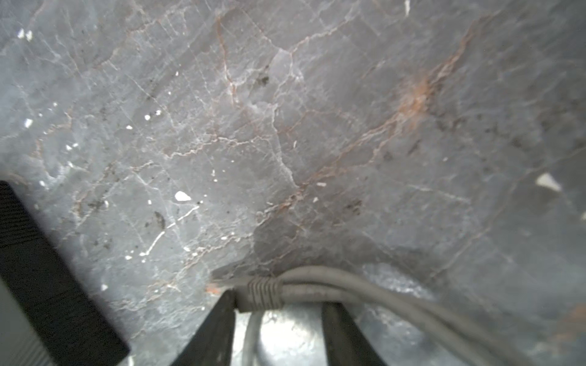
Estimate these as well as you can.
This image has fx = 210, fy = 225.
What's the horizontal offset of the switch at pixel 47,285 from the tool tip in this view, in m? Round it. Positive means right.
-0.13
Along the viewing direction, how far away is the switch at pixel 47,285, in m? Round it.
0.12
